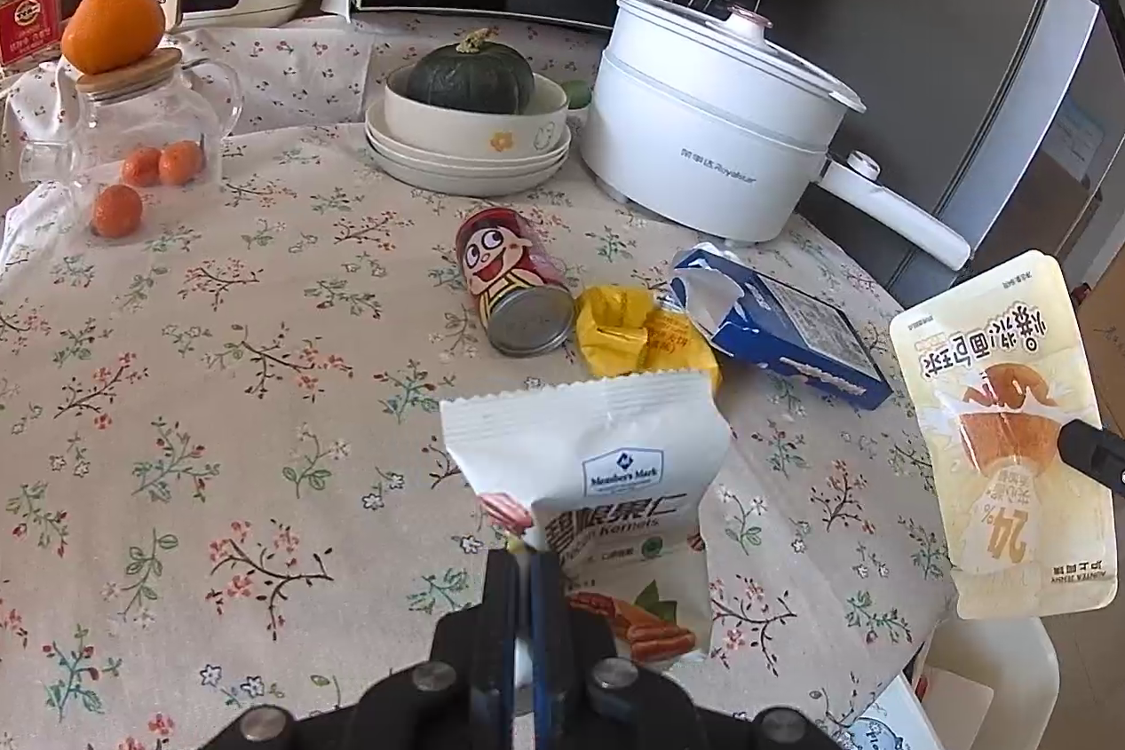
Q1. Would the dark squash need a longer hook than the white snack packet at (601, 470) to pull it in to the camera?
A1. Yes

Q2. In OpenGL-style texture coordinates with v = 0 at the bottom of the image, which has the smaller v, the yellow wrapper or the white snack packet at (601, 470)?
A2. The white snack packet

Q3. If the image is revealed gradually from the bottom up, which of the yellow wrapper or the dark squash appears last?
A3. The dark squash

